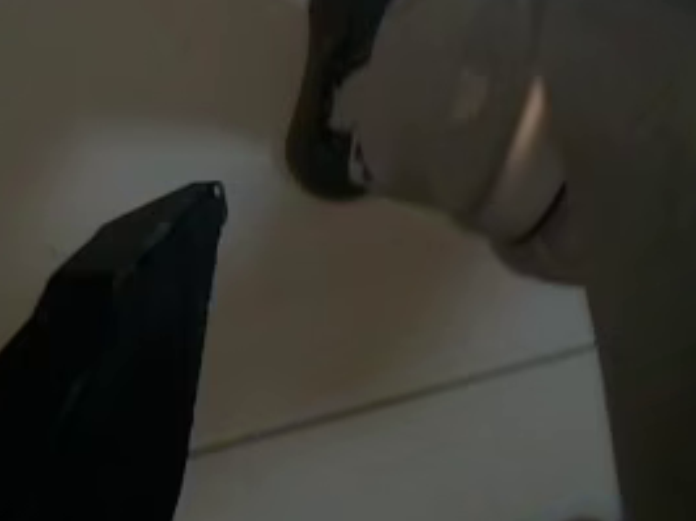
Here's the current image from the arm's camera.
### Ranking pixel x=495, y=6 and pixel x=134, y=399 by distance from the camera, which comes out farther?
pixel x=495, y=6

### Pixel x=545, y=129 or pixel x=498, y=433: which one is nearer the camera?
pixel x=545, y=129

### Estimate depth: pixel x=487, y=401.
~69.9 centimetres

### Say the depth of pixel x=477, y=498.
~71.9 centimetres

